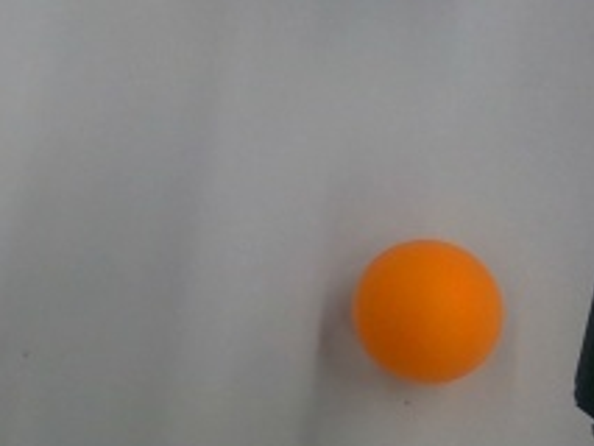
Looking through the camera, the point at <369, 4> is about 23.5 cm away.
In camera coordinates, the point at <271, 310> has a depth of 20.4 cm.
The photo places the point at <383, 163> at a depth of 21.6 cm.
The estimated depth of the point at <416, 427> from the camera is 19.0 cm.
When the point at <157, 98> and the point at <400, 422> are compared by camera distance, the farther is the point at <157, 98>.
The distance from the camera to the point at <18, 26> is 24.6 cm.
